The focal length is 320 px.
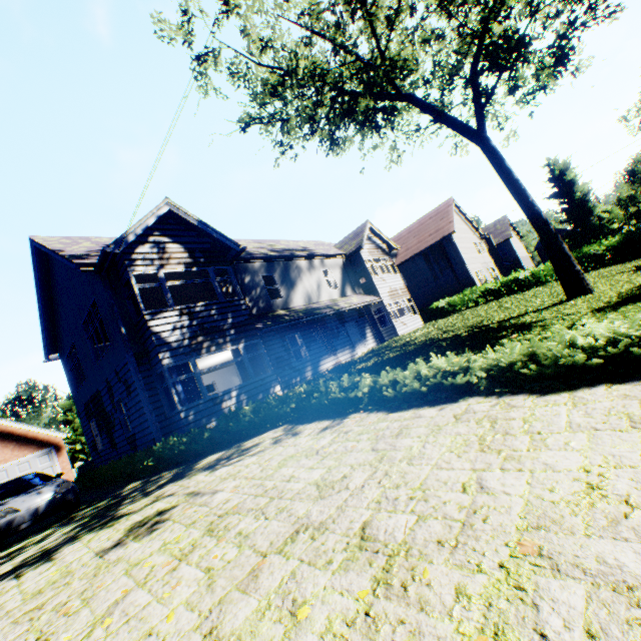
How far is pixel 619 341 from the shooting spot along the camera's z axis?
423cm

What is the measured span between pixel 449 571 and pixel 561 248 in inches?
532

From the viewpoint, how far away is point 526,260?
180 ft

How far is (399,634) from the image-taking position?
1.82 meters

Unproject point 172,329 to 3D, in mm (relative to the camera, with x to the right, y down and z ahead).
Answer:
(-5225, 301, 11336)

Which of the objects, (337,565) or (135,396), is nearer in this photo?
(337,565)

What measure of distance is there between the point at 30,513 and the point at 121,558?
22.6 feet

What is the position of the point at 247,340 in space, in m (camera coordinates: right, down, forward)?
(-3.01, 0.81, 13.29)

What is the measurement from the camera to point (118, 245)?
1065cm

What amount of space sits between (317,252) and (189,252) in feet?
32.5

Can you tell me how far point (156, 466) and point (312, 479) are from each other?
8357 mm

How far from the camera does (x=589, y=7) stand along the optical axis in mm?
11172

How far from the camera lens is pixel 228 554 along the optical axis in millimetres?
3230

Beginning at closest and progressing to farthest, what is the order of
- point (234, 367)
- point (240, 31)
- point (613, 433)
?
point (613, 433), point (240, 31), point (234, 367)

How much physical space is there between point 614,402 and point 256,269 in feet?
49.8

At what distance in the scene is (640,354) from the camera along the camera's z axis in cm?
400

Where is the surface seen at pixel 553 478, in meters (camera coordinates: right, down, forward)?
(1.94, 1.31, 2.66)

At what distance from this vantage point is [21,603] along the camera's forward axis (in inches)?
147

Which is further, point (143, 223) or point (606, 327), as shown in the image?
point (143, 223)

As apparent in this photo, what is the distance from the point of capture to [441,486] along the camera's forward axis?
3113 mm

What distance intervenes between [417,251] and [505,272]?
28.0 metres

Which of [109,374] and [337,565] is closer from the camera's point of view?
[337,565]

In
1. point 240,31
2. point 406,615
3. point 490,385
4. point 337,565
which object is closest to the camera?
point 406,615
